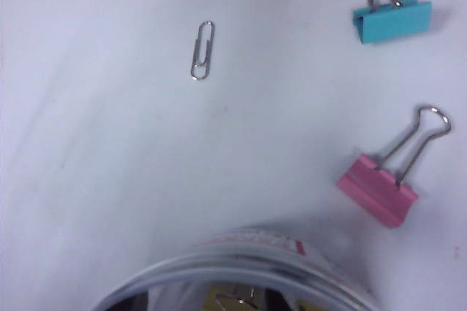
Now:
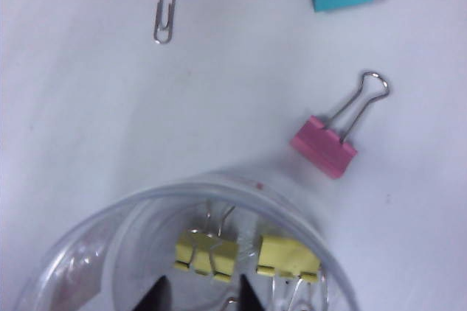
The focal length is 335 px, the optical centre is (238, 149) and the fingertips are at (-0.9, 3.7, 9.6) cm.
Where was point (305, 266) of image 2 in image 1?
out of view
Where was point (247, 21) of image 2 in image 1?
[288, 56]
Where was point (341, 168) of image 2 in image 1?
[399, 215]
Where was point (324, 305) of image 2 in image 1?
out of view
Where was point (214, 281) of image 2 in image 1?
out of view
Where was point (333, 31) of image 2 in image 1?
[382, 64]
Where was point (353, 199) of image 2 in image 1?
[414, 253]
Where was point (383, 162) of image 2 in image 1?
[449, 209]
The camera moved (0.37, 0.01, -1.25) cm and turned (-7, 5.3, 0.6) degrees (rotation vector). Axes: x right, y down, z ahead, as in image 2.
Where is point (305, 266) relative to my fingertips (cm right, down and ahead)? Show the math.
In image 1: out of view, so can't triangulate
Depth by eye ≈ 14.3 cm
Right of the camera = (x - centre x) * depth / focal length = (305 - 238) * 14.3 / 335 = 2.9 cm
Down from the camera = (y - centre y) * depth / focal length = (266 - 149) * 14.3 / 335 = 5.0 cm
From the fingertips = (right, down, depth) - fingertips = (2.9, 5.0, 14.3) - (-0.9, 3.7, 9.6) = (3.8, 1.3, 4.7) cm
Between the fingers? no
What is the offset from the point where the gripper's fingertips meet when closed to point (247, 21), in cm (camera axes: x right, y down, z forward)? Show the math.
In image 1: (288, 56)
Lens distortion: small
With the camera's turn undone = (288, 56) rotated by (7, -5.3, -0.6) degrees = (257, 11)
Shift in x = 257 - 247 = 10 px
Pixels from centre = 257 - 238 = 19 px
Depth = (focal length * move right - pixels from centre * move ahead) / shift = (335 * 0.37 - 19 * (-1.25)) / 10 = (123.95 - (-23.75)) / 10 = 147.7 / 10 = 14.8 cm
Right of the camera = (x - centre x) * depth / focal length = (247 - 238) * 14.8 / 335 = 0.4 cm
Down from the camera = (y - centre y) * depth / focal length = (21 - 149) * 14.8 / 335 = -5.7 cm
From the fingertips = (right, down, depth) - fingertips = (0.4, -5.7, 14.8) - (-0.9, 3.7, 9.6) = (1.3, -9.4, 5.2) cm
Between the fingers? no
